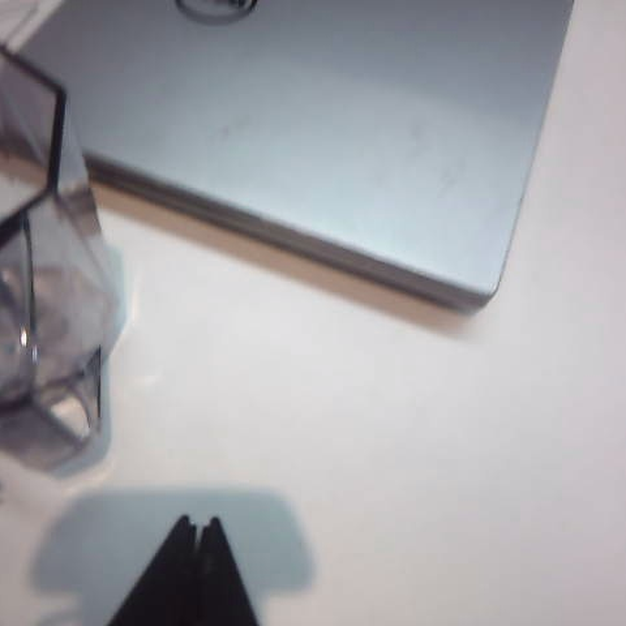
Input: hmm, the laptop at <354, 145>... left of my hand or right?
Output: right
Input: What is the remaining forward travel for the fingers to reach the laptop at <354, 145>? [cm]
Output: 18.4
